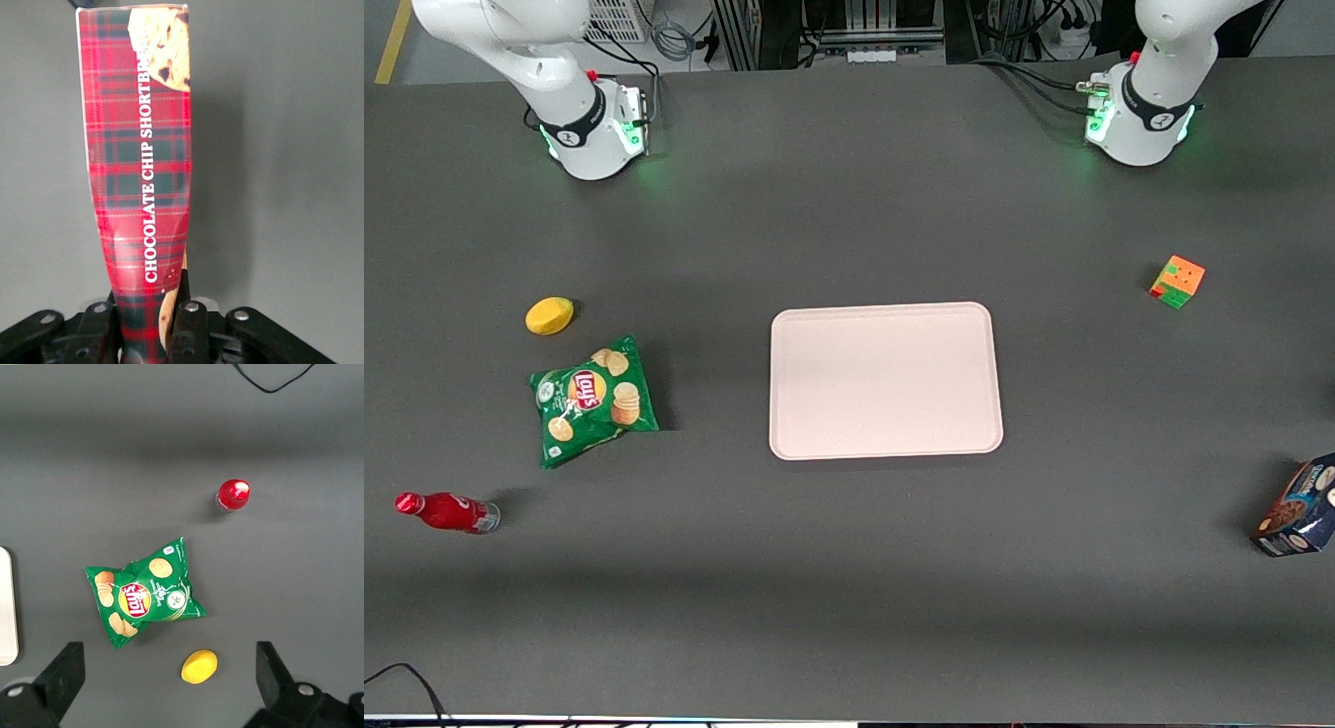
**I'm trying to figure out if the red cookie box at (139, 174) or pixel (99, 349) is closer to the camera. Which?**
pixel (99, 349)

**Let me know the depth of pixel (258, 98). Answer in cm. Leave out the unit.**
26.5

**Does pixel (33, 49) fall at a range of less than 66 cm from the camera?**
Yes.

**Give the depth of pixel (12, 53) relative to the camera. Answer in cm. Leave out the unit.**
26.8

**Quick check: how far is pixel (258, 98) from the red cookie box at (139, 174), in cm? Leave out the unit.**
18.5

